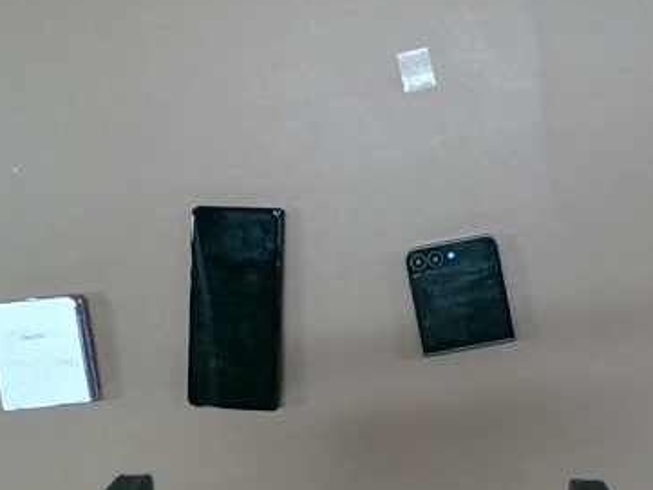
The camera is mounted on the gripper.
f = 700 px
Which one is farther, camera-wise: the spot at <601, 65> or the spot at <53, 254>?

It would be the spot at <53, 254>.

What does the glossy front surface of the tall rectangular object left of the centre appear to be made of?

Glass or glossy plastic

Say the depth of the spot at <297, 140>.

21.3 inches.

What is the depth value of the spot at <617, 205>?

19.9 inches from the camera.

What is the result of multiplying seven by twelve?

Seven multiplied by twelve equals eighty-four.

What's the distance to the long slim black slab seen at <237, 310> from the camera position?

That's 21.9 inches.

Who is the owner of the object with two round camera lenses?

The photo cannot show that

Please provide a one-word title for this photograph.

Devices

